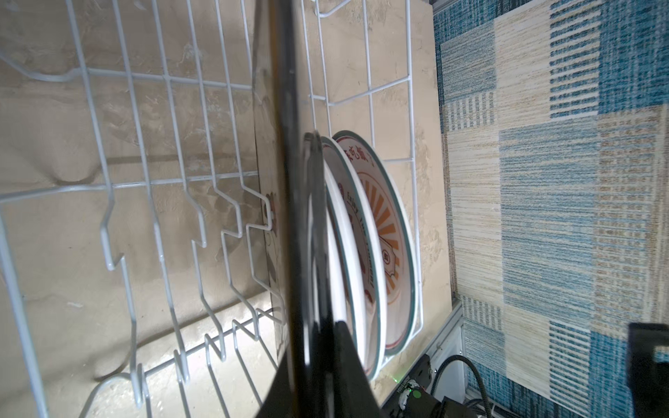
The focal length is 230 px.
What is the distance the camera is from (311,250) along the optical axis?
75mm

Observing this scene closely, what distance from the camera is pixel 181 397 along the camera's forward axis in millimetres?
233

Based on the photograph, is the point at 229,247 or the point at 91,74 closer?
the point at 91,74

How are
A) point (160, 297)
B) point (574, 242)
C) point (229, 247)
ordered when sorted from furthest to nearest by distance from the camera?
1. point (574, 242)
2. point (229, 247)
3. point (160, 297)

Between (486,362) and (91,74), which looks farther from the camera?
(486,362)

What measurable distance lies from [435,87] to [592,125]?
0.28 meters

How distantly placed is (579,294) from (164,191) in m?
0.75

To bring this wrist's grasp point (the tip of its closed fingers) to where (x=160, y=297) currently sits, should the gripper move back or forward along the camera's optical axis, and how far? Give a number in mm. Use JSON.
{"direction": "forward", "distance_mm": 125}

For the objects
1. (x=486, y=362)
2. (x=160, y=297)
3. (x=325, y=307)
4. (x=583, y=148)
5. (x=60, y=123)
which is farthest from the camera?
(x=486, y=362)

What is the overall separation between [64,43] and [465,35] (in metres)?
0.68

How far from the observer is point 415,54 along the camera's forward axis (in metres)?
0.48

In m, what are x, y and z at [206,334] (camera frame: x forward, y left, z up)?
(0.244, 0.120, -0.130)

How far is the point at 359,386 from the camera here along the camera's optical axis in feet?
0.20

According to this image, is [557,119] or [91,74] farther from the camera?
[557,119]

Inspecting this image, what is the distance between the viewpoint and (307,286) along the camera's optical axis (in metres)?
0.07

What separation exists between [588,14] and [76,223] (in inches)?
29.23

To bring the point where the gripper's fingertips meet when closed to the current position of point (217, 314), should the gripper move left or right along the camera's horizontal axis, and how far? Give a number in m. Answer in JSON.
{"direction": "left", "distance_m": 0.110}

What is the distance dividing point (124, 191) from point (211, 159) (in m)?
0.08

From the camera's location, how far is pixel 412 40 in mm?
468

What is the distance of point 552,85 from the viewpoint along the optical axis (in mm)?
443

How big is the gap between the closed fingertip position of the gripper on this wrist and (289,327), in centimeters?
3.2

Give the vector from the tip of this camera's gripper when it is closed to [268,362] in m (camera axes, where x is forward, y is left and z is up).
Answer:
(0.198, 0.064, -0.136)

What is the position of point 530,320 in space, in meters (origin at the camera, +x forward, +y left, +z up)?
(0.556, -0.500, -0.264)

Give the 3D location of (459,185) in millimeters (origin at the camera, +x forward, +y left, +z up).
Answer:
(610, -362, 42)

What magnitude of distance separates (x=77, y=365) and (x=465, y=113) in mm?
736

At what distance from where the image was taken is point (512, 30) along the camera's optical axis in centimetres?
46.8

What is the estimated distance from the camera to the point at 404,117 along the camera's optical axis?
458mm
